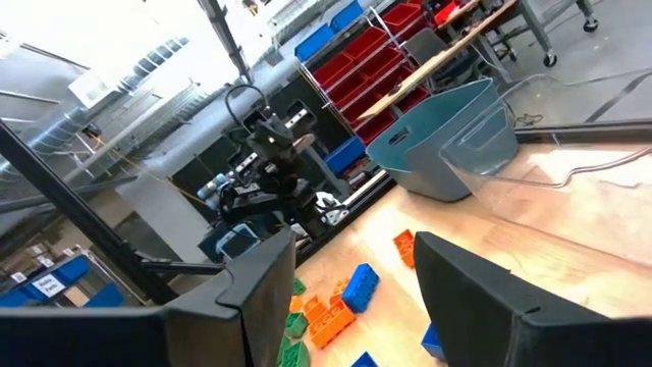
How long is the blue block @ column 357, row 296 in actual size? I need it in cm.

6 cm

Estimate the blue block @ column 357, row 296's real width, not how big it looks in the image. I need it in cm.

4 cm

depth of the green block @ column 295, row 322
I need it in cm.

50 cm

